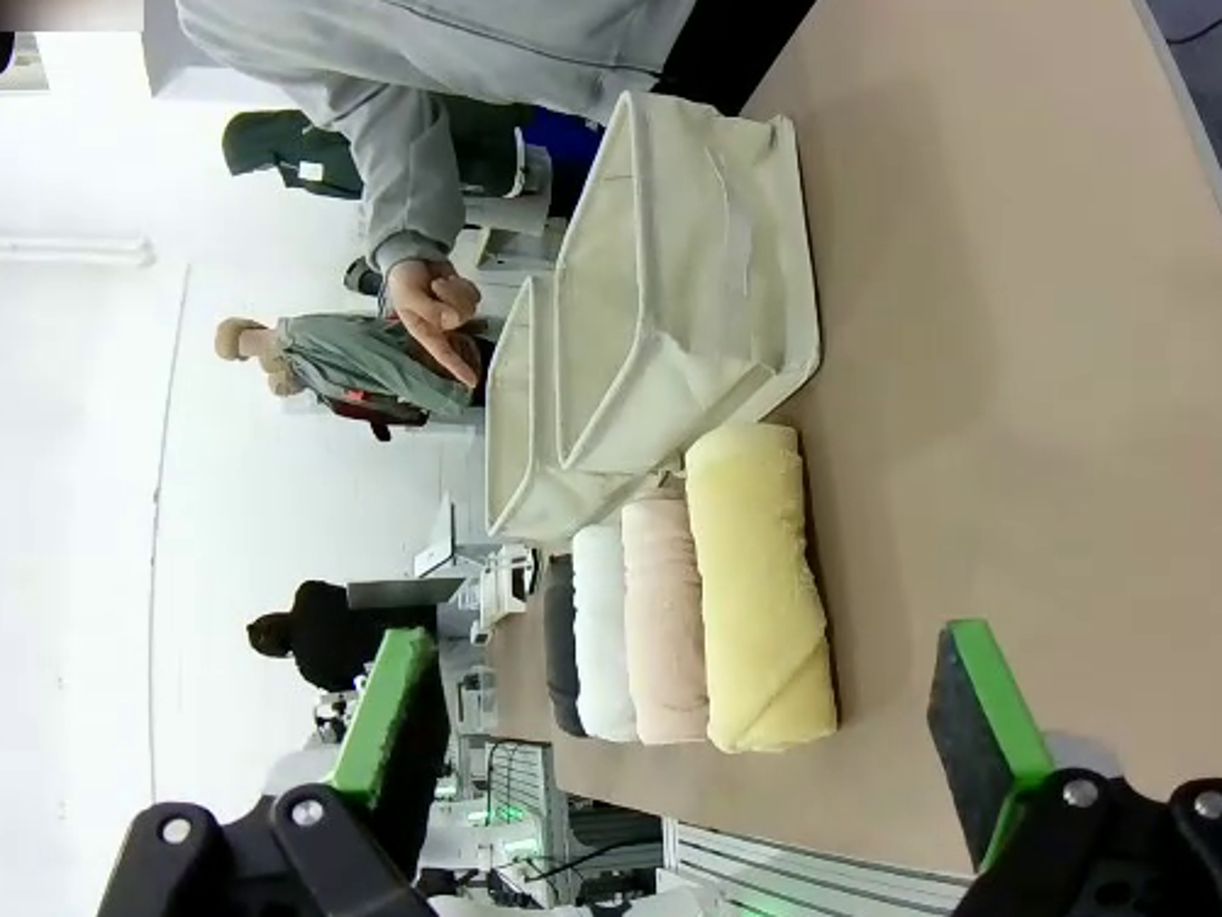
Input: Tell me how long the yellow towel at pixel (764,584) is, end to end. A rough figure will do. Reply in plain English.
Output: Probably 21 centimetres.
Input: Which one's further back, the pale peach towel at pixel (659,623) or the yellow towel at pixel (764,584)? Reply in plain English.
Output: The pale peach towel is further.
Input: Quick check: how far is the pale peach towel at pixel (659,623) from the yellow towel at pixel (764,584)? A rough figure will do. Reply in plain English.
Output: Best guess: 18 centimetres.
